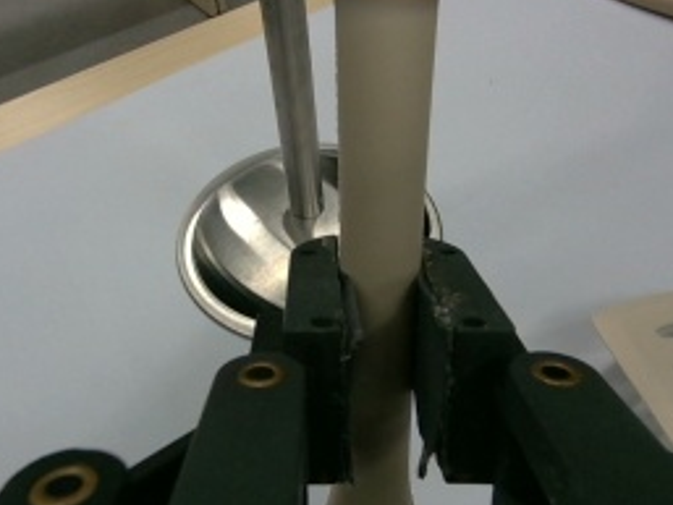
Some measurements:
### Tell me which of the spot at 637,268 and the spot at 669,378 is more distant from the lens.
The spot at 637,268.

### How far into the scene is the spot at 328,291, counting from the camera? Give it in centimetres.
8.9 centimeters.

### What distance is there between the spot at 378,370 and the spot at 87,223? Give it in centimetres.
28.5 centimeters.

### Looking at this photo, is the spot at 106,231 or the spot at 378,370 farther from where the picture was taken?
The spot at 106,231.

